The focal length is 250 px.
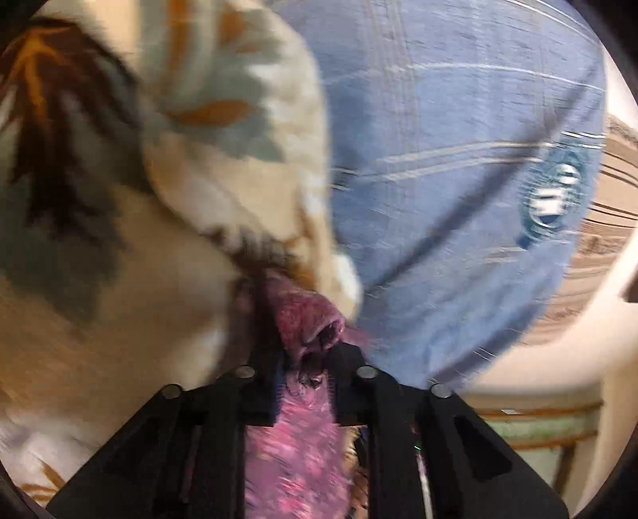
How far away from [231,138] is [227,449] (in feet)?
0.331

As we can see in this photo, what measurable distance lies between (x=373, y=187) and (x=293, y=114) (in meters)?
0.100

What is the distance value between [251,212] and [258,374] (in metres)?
0.069

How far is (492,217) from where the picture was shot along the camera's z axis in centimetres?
19.5

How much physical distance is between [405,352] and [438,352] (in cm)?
8.6

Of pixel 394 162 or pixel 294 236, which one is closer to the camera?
pixel 294 236

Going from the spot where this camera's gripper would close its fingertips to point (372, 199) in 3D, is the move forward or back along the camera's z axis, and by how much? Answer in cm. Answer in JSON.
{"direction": "forward", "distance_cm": 6.1}

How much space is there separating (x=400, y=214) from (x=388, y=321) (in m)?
0.181

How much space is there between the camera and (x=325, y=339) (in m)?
0.101

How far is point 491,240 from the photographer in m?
0.216

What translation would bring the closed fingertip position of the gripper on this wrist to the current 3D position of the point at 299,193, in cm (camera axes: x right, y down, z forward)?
(-0.4, -7.3, 0.3)

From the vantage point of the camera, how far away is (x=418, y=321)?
1.082ft

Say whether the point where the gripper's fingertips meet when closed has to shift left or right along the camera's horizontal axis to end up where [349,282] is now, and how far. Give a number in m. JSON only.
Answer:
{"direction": "right", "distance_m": 0.043}

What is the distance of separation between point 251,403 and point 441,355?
1.602 feet

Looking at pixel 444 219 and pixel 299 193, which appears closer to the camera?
pixel 299 193

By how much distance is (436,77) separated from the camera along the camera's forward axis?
11.3 cm

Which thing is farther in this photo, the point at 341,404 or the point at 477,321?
the point at 477,321

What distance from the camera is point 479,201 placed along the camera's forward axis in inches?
7.23

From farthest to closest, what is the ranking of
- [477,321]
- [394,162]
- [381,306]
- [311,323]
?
1. [477,321]
2. [381,306]
3. [394,162]
4. [311,323]

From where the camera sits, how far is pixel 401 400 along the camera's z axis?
6.3 centimetres

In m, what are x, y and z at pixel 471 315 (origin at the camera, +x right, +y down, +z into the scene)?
(0.268, 0.088, 0.328)

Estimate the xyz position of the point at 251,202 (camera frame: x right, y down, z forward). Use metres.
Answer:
(-0.025, -0.026, 0.106)

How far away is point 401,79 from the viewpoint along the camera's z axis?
0.391 feet

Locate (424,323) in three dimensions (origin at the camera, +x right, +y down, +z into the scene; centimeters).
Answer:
(17.7, 9.6, 33.5)

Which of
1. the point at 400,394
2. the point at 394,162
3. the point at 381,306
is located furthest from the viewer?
the point at 381,306

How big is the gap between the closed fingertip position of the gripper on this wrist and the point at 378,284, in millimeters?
161

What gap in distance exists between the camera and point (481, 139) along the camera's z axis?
0.142 metres
